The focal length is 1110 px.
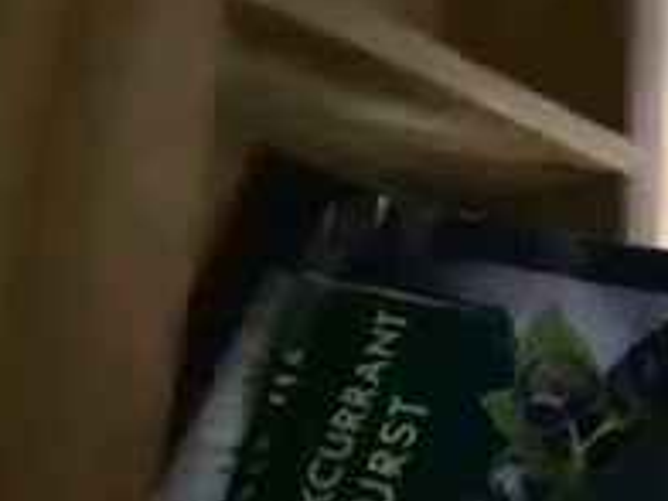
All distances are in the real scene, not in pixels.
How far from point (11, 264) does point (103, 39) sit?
22 mm

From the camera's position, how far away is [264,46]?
0.119 meters

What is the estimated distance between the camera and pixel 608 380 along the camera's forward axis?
0.120m

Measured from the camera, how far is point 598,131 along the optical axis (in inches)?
5.63

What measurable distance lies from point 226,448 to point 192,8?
51 millimetres

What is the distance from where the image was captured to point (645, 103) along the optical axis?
15.1 cm

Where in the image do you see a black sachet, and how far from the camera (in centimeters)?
(386, 492), 12.4 centimeters

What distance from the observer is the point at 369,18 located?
0.392ft

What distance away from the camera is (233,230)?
0.145 m

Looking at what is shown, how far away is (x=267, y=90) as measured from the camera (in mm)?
129

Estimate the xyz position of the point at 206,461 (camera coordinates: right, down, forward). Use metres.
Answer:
(-0.013, 0.024, 0.131)

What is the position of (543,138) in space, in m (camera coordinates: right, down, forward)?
(0.026, -0.014, 0.137)

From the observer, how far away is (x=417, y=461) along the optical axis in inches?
4.91
